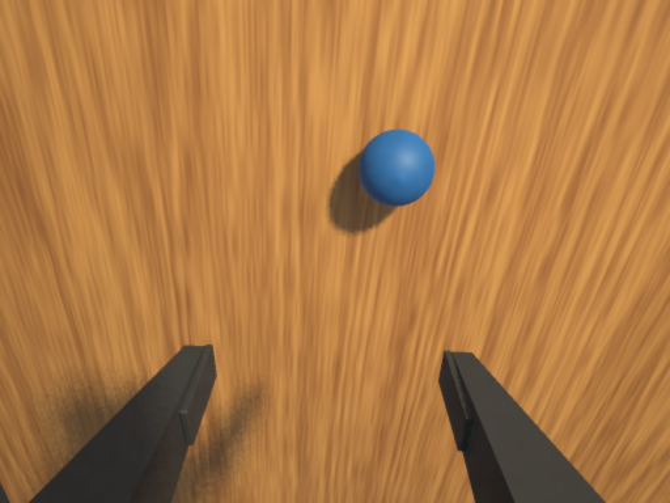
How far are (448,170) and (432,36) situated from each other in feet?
0.263

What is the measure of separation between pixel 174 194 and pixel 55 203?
8.5 centimetres

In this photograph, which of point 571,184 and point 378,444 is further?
point 378,444

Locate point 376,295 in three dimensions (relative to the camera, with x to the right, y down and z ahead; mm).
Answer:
(31, 33, 324)

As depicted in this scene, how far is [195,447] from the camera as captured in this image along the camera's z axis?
0.413m

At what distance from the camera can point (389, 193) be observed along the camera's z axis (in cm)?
23.9

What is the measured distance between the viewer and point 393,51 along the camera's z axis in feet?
0.800

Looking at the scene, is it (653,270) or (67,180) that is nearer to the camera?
(67,180)

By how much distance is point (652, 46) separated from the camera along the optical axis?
0.239m

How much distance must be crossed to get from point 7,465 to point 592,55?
0.614m

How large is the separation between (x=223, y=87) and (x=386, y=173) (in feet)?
0.370

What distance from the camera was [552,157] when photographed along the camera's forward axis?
0.886 ft

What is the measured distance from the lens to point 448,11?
233 mm

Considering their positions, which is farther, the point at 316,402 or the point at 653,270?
the point at 316,402

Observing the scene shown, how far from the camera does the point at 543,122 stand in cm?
26.0

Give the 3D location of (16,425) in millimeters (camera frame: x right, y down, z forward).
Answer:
(-303, 165, 405)

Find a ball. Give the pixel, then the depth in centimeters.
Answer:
(397,168), 23.1 centimeters

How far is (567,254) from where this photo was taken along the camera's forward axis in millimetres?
303
